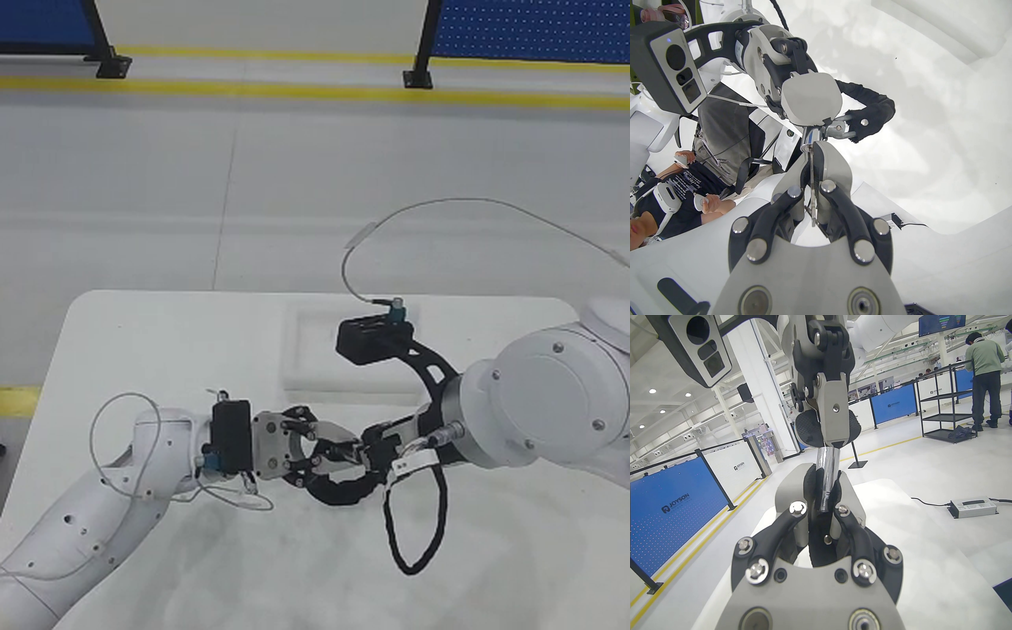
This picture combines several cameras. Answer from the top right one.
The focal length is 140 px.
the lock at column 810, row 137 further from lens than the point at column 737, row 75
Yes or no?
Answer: No.
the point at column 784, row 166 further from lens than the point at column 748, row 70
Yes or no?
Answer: Yes.
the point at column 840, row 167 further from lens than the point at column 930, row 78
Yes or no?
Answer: No.
